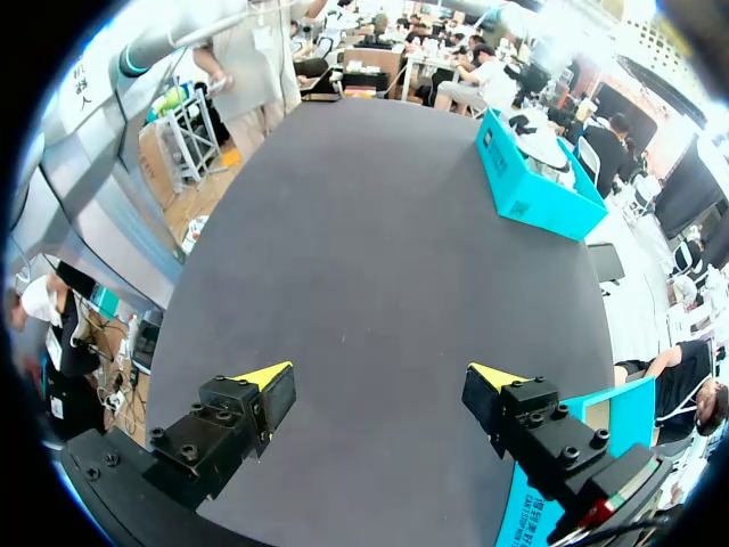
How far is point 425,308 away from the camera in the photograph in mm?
374

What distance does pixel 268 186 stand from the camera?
1.542 ft

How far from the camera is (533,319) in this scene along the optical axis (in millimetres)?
382

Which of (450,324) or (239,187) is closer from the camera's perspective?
(450,324)

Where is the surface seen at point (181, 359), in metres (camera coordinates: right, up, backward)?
(-0.337, -0.133, -0.283)

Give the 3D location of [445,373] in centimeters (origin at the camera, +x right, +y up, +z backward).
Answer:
(9.6, -13.8, -32.9)

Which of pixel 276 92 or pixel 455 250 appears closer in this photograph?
pixel 455 250

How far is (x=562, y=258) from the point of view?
0.463 metres

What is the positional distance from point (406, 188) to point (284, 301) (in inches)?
13.55

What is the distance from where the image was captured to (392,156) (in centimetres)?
55.2

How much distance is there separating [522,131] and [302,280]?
59.4cm

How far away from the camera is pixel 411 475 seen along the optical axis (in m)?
0.253

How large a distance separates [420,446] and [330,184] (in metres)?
0.516

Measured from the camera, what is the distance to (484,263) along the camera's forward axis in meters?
0.426

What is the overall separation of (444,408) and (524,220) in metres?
0.452

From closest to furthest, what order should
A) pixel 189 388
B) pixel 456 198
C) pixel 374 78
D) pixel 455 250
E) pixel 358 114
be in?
1. pixel 189 388
2. pixel 455 250
3. pixel 456 198
4. pixel 358 114
5. pixel 374 78

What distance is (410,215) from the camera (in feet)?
1.512
